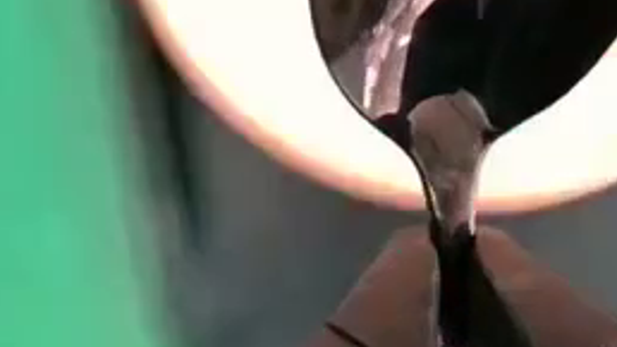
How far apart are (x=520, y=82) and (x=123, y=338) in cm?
22.2

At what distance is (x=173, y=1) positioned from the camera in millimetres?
257

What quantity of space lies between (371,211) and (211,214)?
0.190ft

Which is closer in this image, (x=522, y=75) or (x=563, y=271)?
(x=522, y=75)

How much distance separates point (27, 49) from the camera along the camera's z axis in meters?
0.30

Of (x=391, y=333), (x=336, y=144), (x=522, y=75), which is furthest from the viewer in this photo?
(x=336, y=144)

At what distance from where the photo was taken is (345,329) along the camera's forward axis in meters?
0.07

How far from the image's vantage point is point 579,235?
0.27 m

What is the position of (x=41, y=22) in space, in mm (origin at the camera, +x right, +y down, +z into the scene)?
(-98, -56, 299)

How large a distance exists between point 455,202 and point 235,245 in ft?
0.64

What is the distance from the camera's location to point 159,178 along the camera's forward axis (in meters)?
0.29

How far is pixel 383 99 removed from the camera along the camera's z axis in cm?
10.5

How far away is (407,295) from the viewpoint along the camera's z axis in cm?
8.2

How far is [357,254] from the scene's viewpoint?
11.19 inches

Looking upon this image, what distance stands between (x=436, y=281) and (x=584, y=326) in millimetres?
18

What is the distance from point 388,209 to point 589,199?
7.2cm

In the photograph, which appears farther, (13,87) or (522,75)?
(13,87)

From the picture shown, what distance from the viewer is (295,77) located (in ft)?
0.85

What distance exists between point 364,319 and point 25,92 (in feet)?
0.82

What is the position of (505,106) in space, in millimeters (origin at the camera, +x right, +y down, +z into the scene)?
(26, -9, 102)

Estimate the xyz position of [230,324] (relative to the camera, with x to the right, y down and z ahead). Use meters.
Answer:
(-0.027, 0.054, 0.288)

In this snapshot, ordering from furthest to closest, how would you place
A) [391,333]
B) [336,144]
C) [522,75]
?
[336,144] > [522,75] > [391,333]
